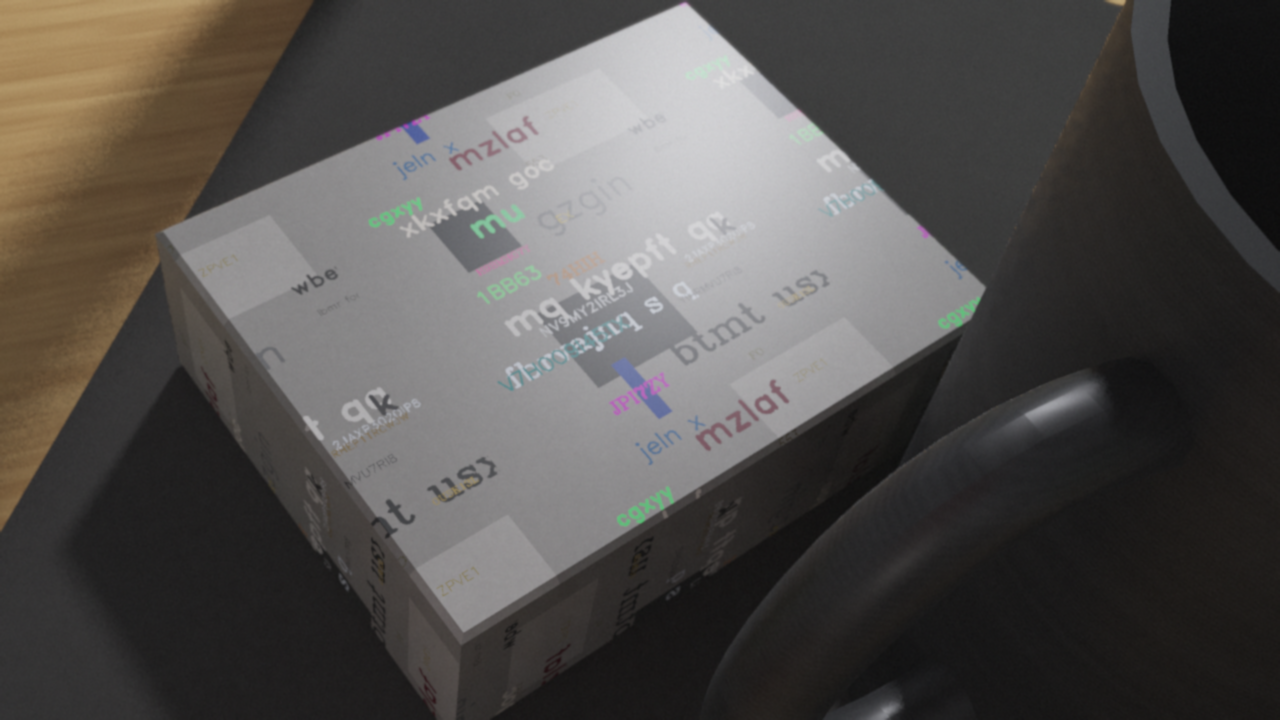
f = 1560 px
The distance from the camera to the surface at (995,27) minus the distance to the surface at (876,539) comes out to 0.164 metres.
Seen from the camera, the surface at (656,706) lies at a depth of 0.196 metres.
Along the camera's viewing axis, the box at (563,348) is 0.191 metres out.
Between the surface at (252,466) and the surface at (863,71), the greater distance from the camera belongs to the surface at (863,71).
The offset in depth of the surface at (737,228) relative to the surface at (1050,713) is 0.049 metres.
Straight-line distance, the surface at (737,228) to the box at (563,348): 0.031 metres.
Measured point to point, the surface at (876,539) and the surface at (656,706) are 0.085 metres apart.
